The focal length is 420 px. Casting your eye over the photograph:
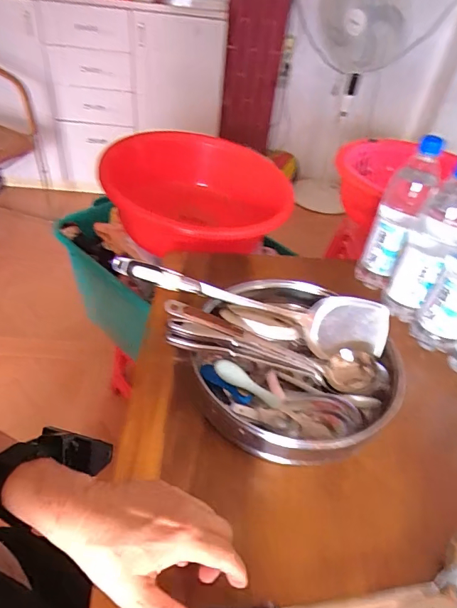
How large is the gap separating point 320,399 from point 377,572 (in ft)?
0.563

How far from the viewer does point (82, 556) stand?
0.291 meters

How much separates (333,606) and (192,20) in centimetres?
209.5

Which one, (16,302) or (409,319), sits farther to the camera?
(16,302)

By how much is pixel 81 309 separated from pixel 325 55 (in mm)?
1743

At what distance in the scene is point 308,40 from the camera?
81.79 inches

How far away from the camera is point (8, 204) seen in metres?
2.290

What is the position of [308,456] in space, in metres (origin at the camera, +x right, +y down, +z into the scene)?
(0.083, 0.157, 0.430)

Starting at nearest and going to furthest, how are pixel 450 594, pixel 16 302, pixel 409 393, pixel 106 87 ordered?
pixel 450 594 < pixel 409 393 < pixel 16 302 < pixel 106 87

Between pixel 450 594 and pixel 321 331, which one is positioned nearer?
pixel 450 594

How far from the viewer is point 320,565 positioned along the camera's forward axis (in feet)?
1.291

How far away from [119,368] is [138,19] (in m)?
1.509

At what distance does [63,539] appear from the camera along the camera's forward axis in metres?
0.293

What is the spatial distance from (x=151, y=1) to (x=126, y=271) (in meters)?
1.740

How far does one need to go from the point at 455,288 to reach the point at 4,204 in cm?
237.4

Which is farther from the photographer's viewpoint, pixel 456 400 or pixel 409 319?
pixel 409 319

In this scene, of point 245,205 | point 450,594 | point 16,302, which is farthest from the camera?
point 16,302

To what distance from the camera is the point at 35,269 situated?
67.70 inches

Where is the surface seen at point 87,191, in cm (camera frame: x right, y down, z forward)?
(-76.5, -61.2, 228.5)

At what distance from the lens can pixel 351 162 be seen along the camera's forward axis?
3.116ft

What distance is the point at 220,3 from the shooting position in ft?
6.455

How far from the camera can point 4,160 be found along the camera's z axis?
6.408 feet

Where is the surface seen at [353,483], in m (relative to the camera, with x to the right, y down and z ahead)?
(0.134, 0.192, 0.447)
